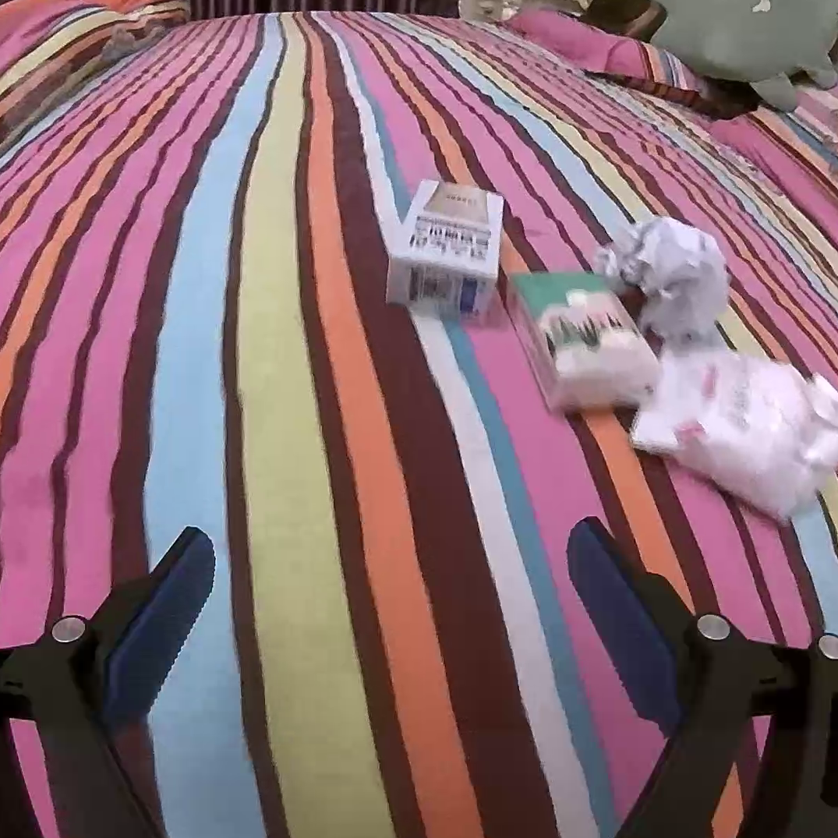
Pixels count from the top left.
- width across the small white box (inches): 2.0
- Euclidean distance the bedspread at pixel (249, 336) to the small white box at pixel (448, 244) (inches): 3.8
